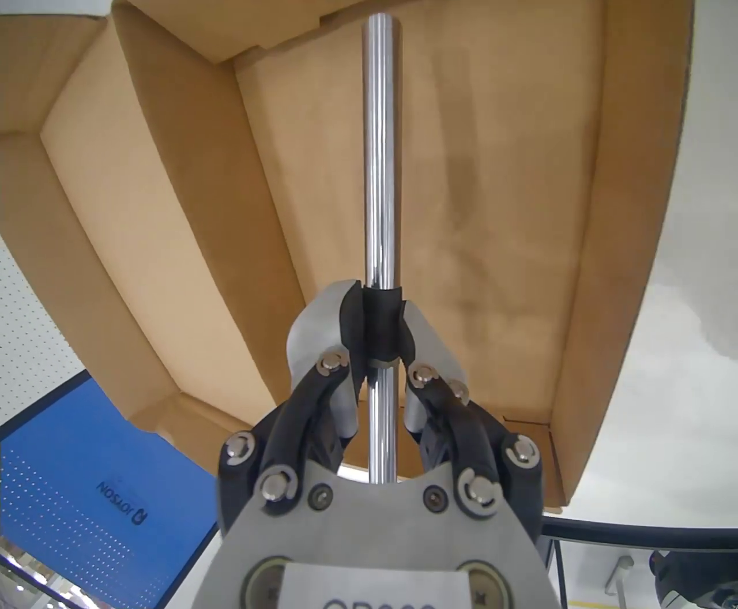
Question: How far apart are the box floor seen at (489, 201) and the rod seen at (378, 144) in real space, point to point?
Answer: About 83 mm.

Question: Measure the straight-line distance from the point at (417, 369) to the point at (375, 449).
Answer: About 75 mm.

Question: Could you figure out which of the box floor seen at (489, 201) and the rod seen at (378, 144) is farther away?
Answer: The box floor.

Question: Find the distance between the point at (242, 416) and the point at (646, 203).
Answer: About 307 mm.

Question: Which is farther from the spot the photo was taken from, the point at (375, 449) or the point at (417, 369)?
Answer: The point at (375, 449).

Question: How far is the point at (125, 173) from where the picture was taken?
Answer: About 164 mm.

Question: Judge whether the point at (114, 344) lies more than 100 mm away from the camera. Reply YES or NO.
Answer: YES.

